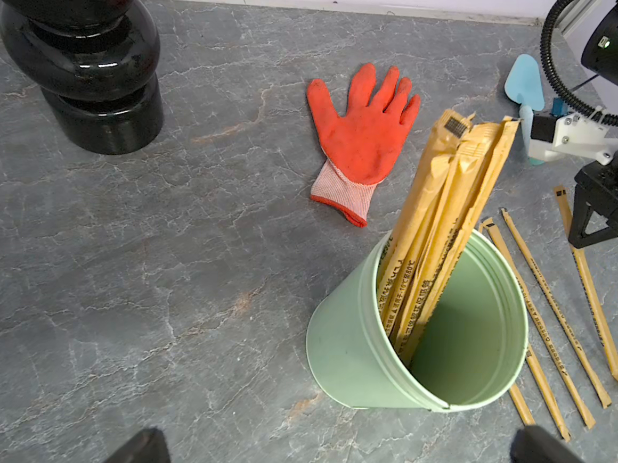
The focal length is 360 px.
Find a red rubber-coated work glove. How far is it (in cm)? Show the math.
Pixel: (362, 139)
Edges: (313, 117), (397, 156)
Size in pixels = √((397 − 313)² + (156 − 117)²) = 93 px
True size ≈ 10.8 cm
Distance = focal length × true size ÷ size in pixels = 360 × 10.8 ÷ 93 = 41.8 cm
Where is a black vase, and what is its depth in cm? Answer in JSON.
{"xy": [78, 26], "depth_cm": 23.6}
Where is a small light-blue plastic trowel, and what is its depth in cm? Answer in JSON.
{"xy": [522, 86], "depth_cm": 56.1}
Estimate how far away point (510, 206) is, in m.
0.474
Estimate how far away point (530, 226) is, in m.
0.470
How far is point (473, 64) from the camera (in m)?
0.564
